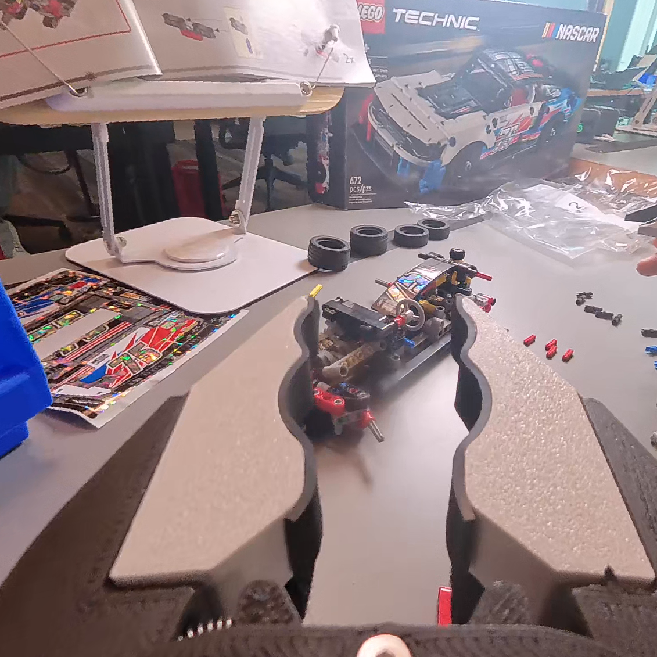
[request] what is distance between the surface at column 147, row 465 and the half-built multicoloured brick car chassis @ column 391, row 346
Give it in metres.
[reply] Best guess: 0.241 meters.
[request] what is distance between the surface at column 174, row 159 and the surface at column 60, row 440
Give it in metres.
[reply] Best guess: 2.273 meters.
[request] what is distance between the surface at column 268, row 326 and the surface at column 54, row 256
Give it in metres.
[reply] Best guess: 0.478 meters.
